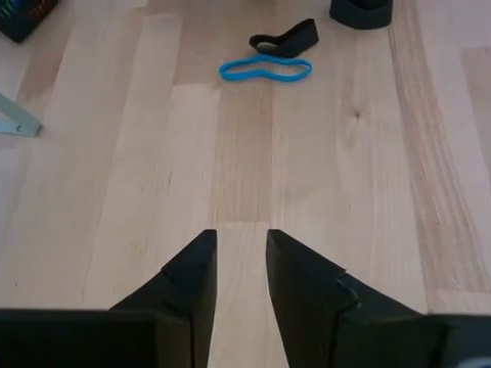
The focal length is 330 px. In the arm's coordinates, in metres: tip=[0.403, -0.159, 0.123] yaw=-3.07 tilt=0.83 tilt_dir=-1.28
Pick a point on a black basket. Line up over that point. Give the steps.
Black basket: pixel (14, 15)
Going straight down, the gripper lands at: (269, 296)
Error right in the picture: about -0.263 m
Error up in the picture: about 0.314 m
Picture right, in the arm's axes = (cos(yaw), sin(yaw)) = (cos(-3.07), sin(-3.07)) = (-0.997, -0.072)
Picture up, in the arm's axes = (-sin(yaw), cos(yaw)) = (0.072, -0.997)
Move = error right * picture right + error up * picture up = -0.263 * (-0.997, -0.072) + 0.314 * (0.072, -0.997) = (0.285, -0.294) m
New position = tip + move = (0.403, -0.159) + (0.285, -0.294) = (0.688, -0.453) m
Distance to move = sqrt(0.285^2 + (-0.294)^2) = 0.409 m
Lined up before the move (within 0.02 m)? 0.409 >= 0.02, so no
